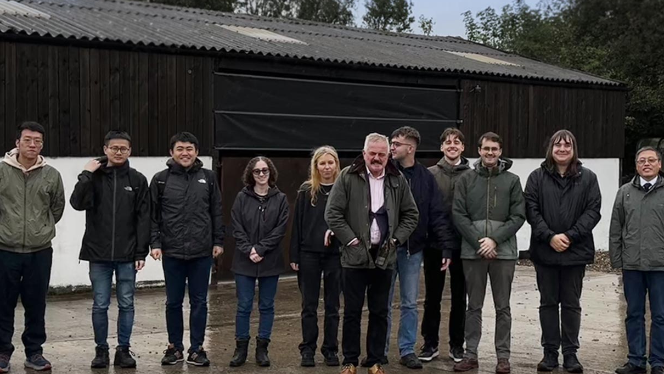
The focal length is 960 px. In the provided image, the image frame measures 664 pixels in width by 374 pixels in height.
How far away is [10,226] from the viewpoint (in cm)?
684

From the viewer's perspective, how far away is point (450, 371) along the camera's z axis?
689cm

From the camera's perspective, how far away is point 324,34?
19.5m

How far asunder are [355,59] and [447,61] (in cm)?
329

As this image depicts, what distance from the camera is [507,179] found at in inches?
268

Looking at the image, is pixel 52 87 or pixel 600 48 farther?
pixel 600 48

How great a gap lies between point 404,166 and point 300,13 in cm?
4194

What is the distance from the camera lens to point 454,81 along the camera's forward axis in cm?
1680

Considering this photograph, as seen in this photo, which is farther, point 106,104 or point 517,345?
point 106,104

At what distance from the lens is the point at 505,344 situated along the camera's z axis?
6.81 metres

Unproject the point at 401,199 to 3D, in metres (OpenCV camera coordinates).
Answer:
(0.49, 0.09, 6.71)

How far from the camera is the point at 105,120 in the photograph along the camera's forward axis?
12787mm

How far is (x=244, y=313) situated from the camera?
7.31m

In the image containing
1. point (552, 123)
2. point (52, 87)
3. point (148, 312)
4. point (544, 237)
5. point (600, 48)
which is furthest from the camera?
point (600, 48)

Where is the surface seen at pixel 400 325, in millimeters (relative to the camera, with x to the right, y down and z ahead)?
(502, 1015, 7049)

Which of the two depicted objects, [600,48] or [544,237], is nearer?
[544,237]

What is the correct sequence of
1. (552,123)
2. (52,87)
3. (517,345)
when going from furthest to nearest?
(552,123), (52,87), (517,345)

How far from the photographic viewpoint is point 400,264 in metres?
6.95

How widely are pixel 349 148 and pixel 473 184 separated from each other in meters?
8.38

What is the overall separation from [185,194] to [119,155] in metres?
0.55

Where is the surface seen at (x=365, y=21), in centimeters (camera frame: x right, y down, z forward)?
(167, -818, 4738)

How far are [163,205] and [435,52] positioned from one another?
13.4 m

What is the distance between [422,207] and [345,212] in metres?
0.62
